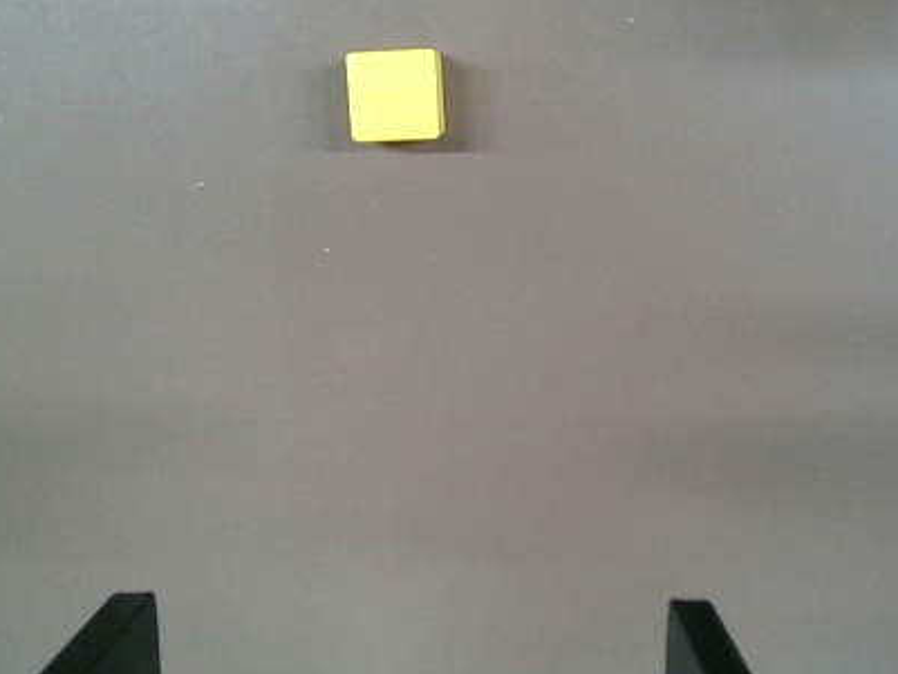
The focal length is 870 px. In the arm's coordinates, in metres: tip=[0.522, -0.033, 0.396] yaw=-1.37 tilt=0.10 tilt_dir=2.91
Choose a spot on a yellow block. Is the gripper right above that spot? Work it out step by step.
Yellow block: at (395, 88)
Going straight down, the gripper lands at: (480, 272)
Gap right in the picture ≈ -0.044 m
Gap up in the picture ≈ 0.112 m
Picture right, in the arm's axes = (cos(yaw), sin(yaw)) = (cos(-1.37), sin(-1.37)) = (0.199, -0.980)
Picture up, in the arm's axes = (-sin(yaw), cos(yaw)) = (0.980, 0.199)
Move = gap right × picture right + gap up × picture up = -0.044 × (0.199, -0.980) + 0.112 × (0.980, 0.199) = (0.101, 0.065) m
Goal = tip + move = (0.522, -0.033) + (0.101, 0.065) = (0.623, 0.032) m
Distance to move = √(0.101² + 0.065²) = 0.120 m
Lined up (within 0.02 m)? 0.120 ≥ 0.02, so no
